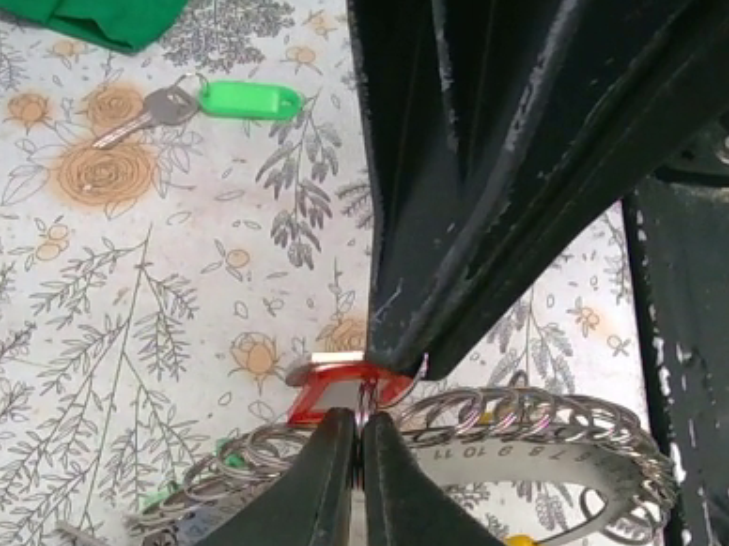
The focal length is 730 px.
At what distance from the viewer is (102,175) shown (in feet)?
1.07

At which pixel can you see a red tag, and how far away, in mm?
(331, 393), 153 mm

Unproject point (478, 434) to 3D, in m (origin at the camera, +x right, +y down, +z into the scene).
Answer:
(0.025, 0.036, 0.158)

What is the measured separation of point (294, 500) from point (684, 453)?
21.6cm

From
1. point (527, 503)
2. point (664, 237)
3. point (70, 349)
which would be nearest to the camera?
point (527, 503)

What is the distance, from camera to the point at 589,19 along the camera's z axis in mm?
95

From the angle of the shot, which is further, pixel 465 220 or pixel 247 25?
pixel 247 25

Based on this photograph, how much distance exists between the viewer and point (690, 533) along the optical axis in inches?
9.70

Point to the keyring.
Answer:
(528, 436)

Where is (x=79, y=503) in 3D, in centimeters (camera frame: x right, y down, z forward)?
(-9.5, 7.7, 23.8)

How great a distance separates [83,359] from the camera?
10.65 inches

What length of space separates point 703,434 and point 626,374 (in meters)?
0.04

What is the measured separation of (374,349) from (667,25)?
0.231ft

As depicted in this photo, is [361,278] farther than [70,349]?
Yes

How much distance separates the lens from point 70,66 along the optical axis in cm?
36.5

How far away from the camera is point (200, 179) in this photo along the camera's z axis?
328mm

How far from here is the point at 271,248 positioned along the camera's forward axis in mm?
308

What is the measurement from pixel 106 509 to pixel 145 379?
0.162 ft

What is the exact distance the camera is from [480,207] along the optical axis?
114 millimetres

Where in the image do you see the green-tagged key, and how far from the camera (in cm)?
(228, 102), 35.3 cm
